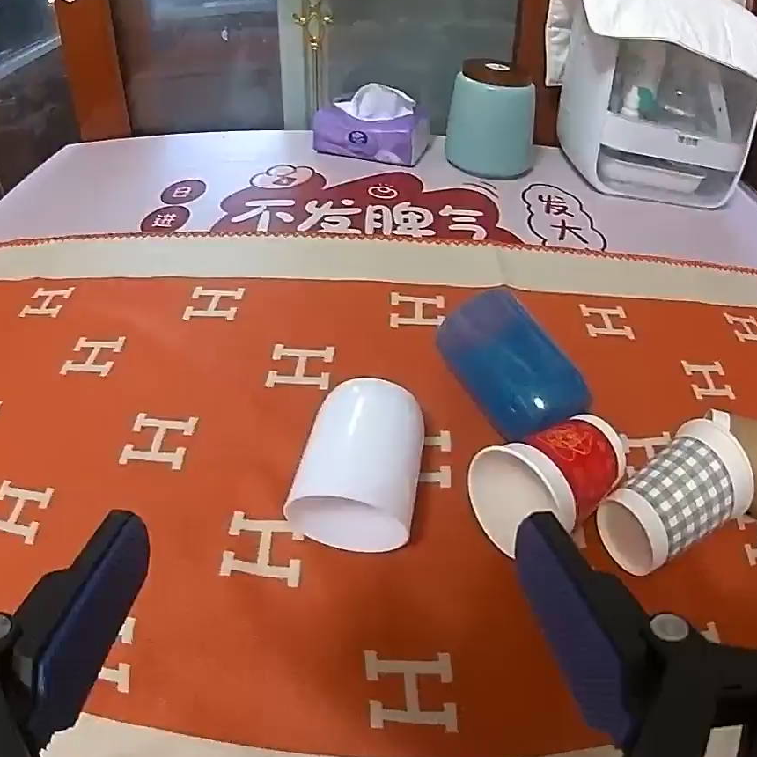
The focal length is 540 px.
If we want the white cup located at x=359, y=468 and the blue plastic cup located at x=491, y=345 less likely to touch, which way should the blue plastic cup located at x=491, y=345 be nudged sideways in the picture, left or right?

Right.

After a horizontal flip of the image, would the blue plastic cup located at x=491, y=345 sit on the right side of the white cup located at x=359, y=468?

No.

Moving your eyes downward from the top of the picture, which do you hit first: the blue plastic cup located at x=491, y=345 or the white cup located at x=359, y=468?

The blue plastic cup.

